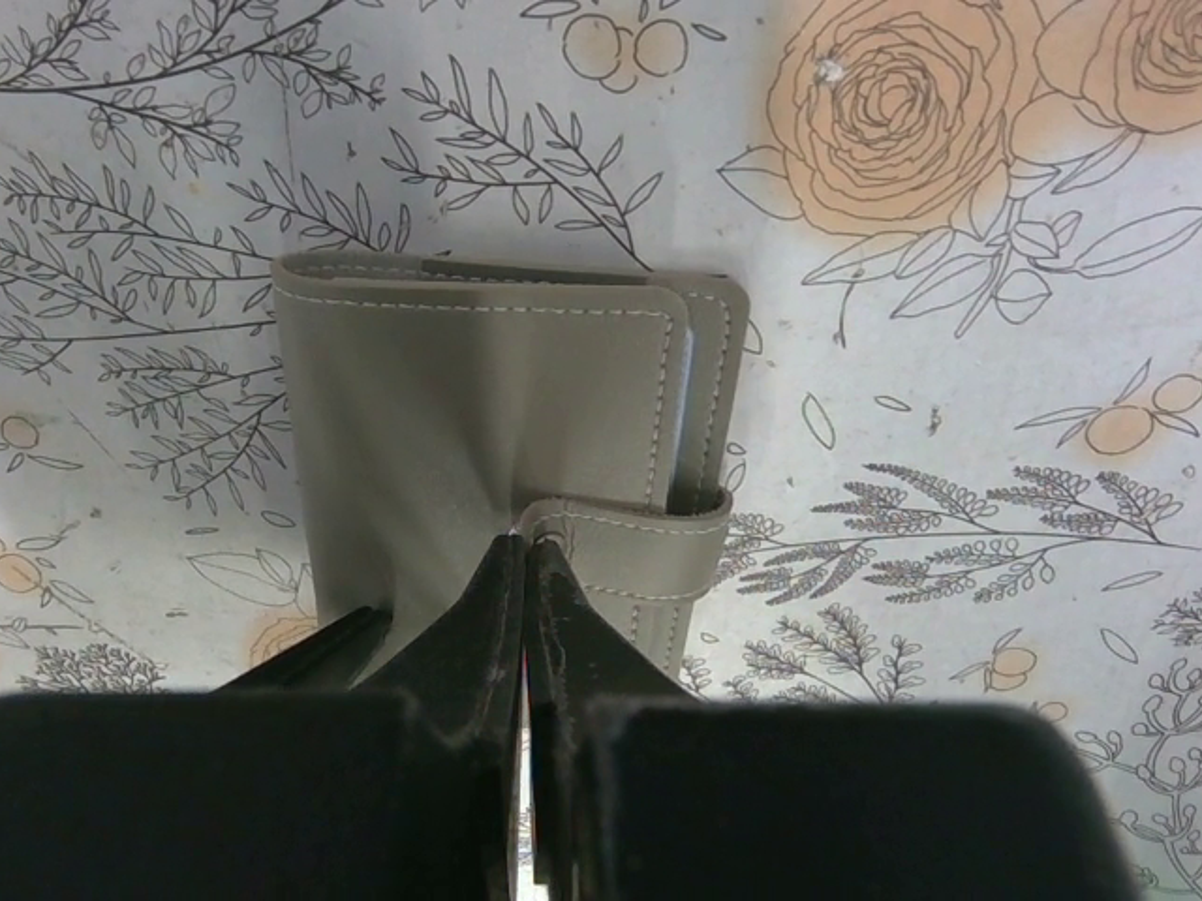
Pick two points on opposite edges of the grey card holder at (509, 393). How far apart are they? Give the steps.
Real span: about 8.3 cm
Opposite edges: (298, 452), (718, 476)
Span in pixels = sqrt((718 - 298)^2 + (476 - 452)^2) = 421 px
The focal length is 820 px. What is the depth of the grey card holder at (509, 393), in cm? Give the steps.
Depth = focal length * real span / span in pixels = 820 * 8.3 / 421 = 16.2 cm
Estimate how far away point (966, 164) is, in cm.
13.0
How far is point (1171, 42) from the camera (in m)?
0.119
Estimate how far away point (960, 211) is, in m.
0.133
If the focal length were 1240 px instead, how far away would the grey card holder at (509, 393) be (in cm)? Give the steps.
Depth = focal length * real span / span in pixels = 1240 * 8.3 / 421 = 24.4 cm
